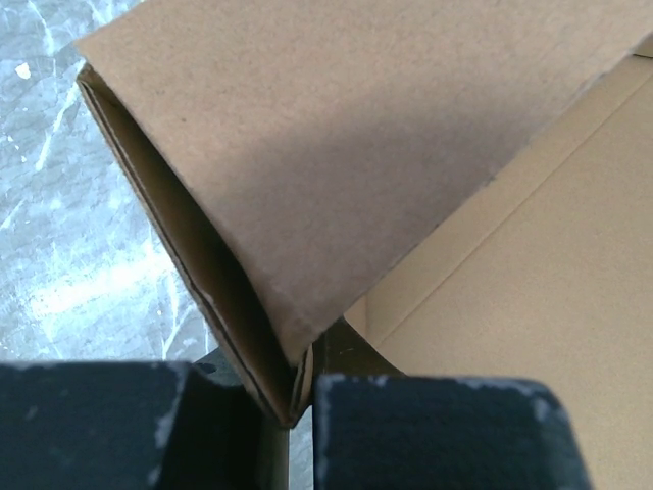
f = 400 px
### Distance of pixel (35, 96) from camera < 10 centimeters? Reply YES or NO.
NO

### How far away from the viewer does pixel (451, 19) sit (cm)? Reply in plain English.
Looks like 8.0 centimeters.

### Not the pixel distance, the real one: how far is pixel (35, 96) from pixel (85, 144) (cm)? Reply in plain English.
The distance is about 4.5 centimeters.

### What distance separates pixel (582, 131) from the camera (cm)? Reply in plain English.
Roughly 27.1 centimeters from the viewpoint.

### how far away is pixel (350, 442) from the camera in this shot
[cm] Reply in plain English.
Approximately 3.1 centimeters.

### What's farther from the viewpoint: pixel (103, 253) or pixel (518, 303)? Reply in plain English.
That would be pixel (103, 253).

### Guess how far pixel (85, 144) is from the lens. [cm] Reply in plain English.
Its depth is about 27.7 centimeters.

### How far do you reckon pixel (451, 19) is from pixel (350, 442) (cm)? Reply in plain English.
About 8.2 centimeters, straight-line.

